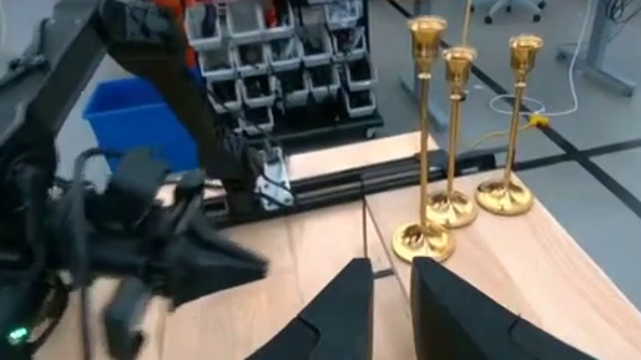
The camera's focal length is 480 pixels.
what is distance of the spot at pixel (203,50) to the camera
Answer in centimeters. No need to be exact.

Estimated at 234 centimeters.

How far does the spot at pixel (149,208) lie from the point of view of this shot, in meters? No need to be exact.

The camera is 0.37 meters from the spot at pixel (149,208).

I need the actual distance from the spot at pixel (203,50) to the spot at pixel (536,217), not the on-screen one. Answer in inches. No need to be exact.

Close to 82 inches.

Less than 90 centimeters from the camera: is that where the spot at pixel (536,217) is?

Yes.

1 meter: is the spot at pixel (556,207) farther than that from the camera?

Yes.

